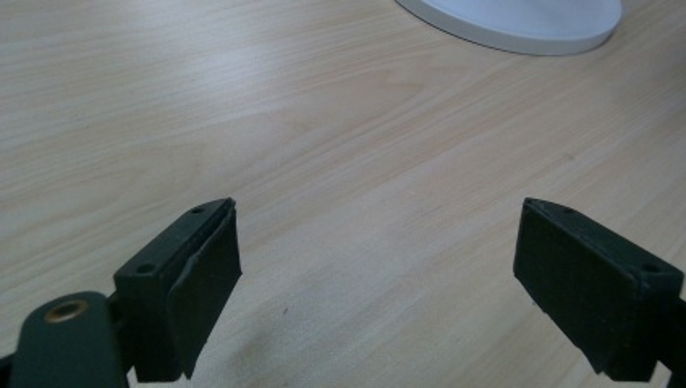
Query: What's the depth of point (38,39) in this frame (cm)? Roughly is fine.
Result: roughly 21 centimeters
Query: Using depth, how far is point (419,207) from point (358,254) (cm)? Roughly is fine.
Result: roughly 4 centimeters
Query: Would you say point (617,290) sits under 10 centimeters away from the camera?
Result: yes
